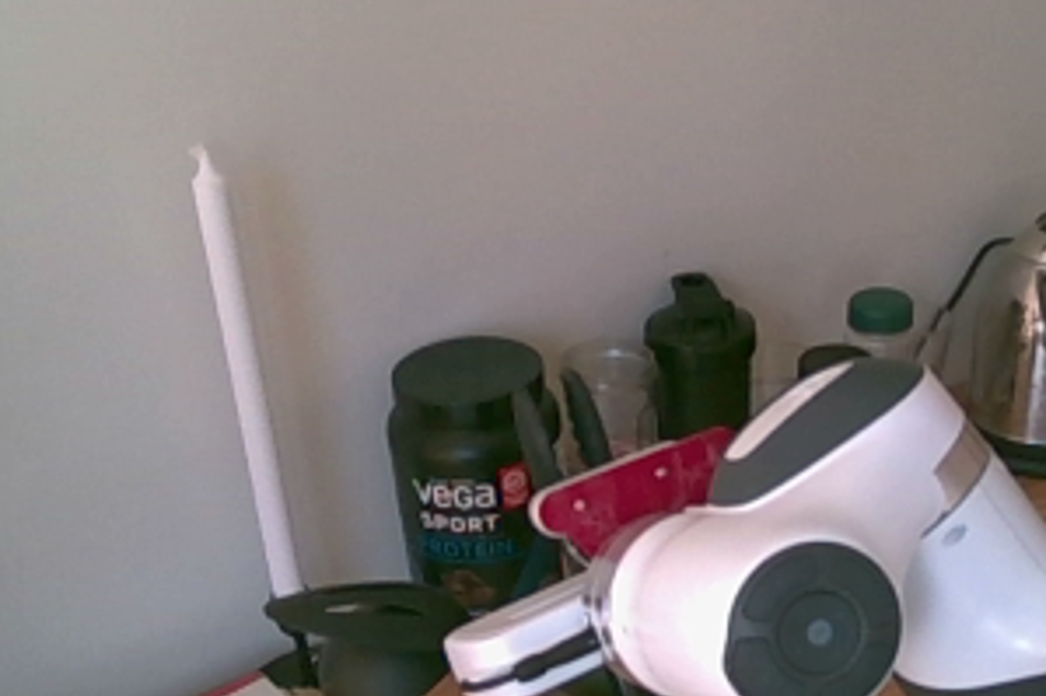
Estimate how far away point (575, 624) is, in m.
0.671
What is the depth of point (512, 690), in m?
0.663
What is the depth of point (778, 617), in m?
0.520
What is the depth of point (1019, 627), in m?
0.592
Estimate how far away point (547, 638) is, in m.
0.665
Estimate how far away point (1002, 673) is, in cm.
59.7
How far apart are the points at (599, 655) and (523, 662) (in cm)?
4.5
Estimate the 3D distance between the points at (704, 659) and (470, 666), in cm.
18.8
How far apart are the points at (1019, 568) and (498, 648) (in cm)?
24.7
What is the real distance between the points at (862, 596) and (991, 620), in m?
0.091
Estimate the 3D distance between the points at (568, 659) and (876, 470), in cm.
18.4
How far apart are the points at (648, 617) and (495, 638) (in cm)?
11.2
